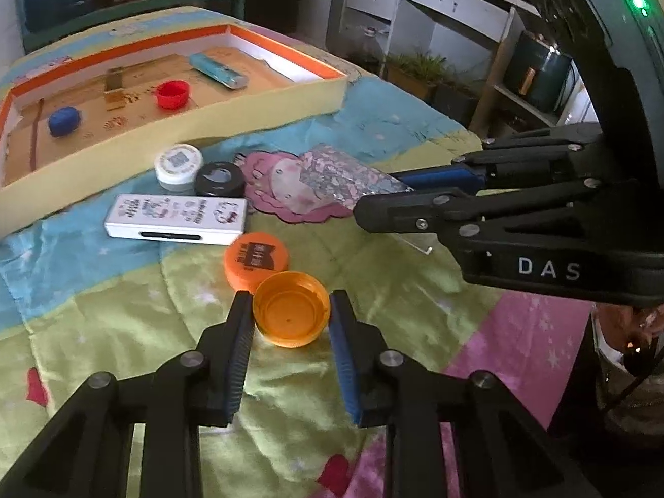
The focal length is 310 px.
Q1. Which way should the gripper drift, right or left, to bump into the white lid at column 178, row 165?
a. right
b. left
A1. b. left

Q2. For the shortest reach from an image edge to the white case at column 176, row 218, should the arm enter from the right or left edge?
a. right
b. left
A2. b. left

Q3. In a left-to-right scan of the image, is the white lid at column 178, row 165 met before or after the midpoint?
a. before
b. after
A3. a. before

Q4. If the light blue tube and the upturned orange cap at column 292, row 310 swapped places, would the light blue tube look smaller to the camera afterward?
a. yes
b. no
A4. b. no

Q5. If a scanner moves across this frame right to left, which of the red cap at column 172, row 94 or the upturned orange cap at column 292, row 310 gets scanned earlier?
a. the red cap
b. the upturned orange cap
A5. b. the upturned orange cap

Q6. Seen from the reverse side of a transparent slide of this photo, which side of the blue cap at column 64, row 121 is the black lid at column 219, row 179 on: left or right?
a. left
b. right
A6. a. left

